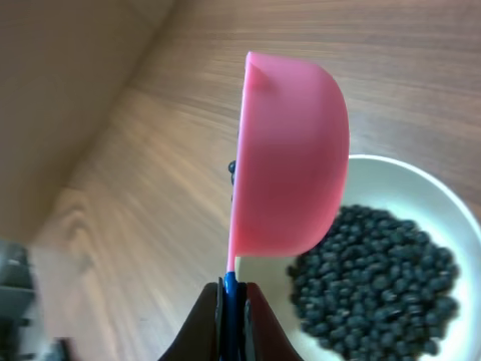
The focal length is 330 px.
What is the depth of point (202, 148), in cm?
52.3
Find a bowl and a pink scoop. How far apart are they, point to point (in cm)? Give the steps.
Bowl: at (389, 185), depth: about 23.4 cm
Pink scoop: at (293, 130), depth: about 8.8 cm
Gap in the image plane: about 9.8 cm
Depth gap = 23.4 - 8.8 = 14.6 cm
Straight-line distance = sqrt(gap in the image plane^2 + depth gap^2) = sqrt(9.8^2 + 14.6^2) = 17.6 cm
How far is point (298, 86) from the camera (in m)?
0.094
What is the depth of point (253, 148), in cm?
8.5
